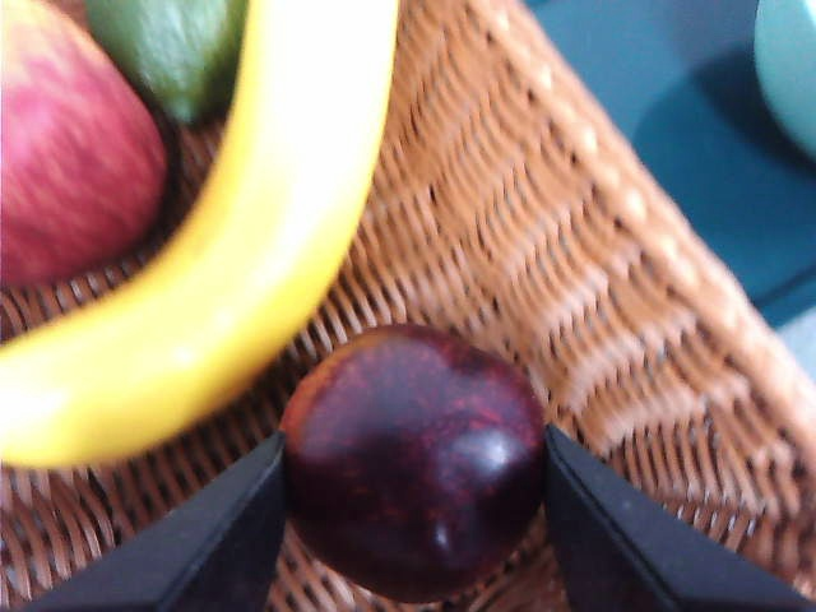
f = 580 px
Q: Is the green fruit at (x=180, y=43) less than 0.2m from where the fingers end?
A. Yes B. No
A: A.
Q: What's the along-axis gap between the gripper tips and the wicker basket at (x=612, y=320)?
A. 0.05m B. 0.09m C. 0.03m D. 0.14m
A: C.
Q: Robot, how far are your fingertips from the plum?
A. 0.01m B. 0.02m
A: B.
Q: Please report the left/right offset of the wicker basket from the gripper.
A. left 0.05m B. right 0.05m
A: B.
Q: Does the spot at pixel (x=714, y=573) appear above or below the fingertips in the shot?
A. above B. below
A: B.
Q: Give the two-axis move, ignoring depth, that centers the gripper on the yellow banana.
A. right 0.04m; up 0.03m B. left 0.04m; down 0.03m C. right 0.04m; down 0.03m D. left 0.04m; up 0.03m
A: D.
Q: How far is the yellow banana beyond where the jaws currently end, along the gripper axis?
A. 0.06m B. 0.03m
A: B.
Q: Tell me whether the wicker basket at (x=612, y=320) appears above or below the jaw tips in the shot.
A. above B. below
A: A.
